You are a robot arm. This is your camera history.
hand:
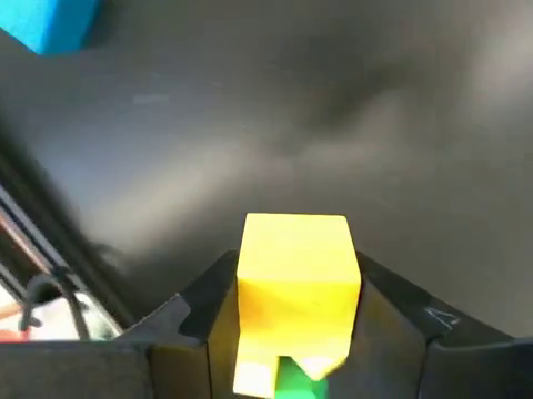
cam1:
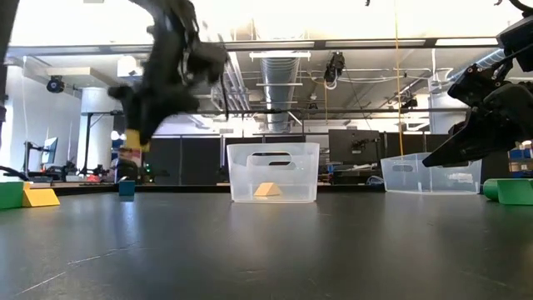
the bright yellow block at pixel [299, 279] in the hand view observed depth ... 81 mm
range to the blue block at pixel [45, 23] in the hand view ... 159 mm
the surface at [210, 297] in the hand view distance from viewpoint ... 73 mm
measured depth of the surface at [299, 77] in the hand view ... 175 mm
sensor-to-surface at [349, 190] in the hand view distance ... 196 mm
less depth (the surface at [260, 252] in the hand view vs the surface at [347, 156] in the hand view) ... the surface at [260, 252] in the hand view
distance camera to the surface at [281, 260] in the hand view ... 86 mm
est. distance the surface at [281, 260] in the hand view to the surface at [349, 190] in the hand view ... 119 mm
